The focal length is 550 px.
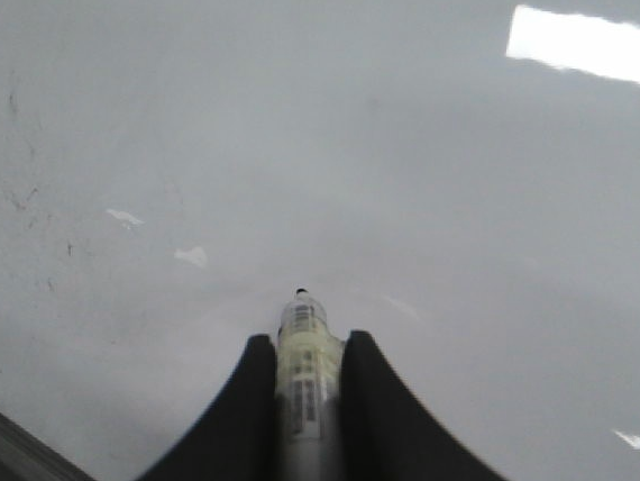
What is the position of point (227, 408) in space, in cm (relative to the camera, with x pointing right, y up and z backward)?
(-1.4, -2.6, -8.5)

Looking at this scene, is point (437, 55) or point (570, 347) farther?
point (437, 55)

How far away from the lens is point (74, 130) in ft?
0.901

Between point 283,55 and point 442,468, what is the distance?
209 millimetres

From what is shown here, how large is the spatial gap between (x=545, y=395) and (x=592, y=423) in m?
0.017

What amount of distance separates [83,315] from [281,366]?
0.197 m

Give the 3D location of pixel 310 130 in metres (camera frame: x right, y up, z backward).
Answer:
(-0.004, 0.048, -0.239)

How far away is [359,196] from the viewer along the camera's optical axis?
0.230 meters

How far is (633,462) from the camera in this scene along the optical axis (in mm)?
196

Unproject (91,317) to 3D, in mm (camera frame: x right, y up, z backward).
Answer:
(-110, -37, -265)

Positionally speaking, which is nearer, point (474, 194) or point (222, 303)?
point (474, 194)

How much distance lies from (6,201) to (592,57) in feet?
0.918

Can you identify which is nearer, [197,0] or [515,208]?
[515,208]

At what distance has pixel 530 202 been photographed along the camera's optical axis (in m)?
0.211

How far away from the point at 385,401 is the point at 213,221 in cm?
17.6

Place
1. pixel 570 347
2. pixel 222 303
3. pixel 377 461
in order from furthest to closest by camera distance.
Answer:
pixel 222 303 > pixel 570 347 > pixel 377 461

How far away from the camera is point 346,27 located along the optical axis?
0.777 feet

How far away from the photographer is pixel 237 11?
0.829 ft

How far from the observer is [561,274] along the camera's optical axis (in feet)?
0.675

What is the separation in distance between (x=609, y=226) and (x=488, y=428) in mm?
87

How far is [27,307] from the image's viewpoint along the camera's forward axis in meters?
0.276

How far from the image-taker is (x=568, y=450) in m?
0.202

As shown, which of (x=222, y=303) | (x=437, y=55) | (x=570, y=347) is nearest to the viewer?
(x=570, y=347)
